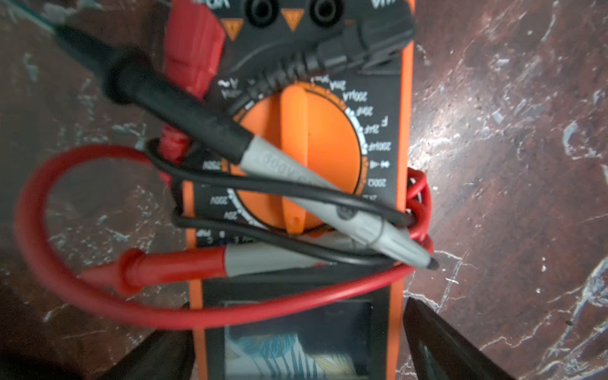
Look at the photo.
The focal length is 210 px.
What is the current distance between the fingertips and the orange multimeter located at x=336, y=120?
The orange multimeter located at x=336, y=120 is 7.7 cm away.

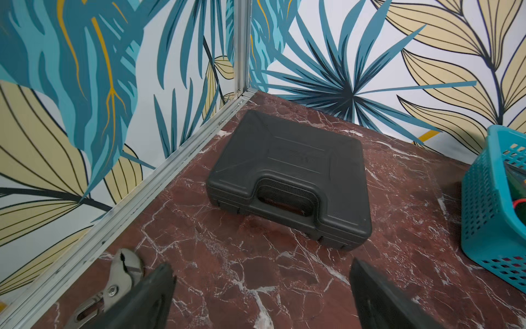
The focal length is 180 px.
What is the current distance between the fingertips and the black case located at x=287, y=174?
The black case located at x=287, y=174 is 18.3 cm away.

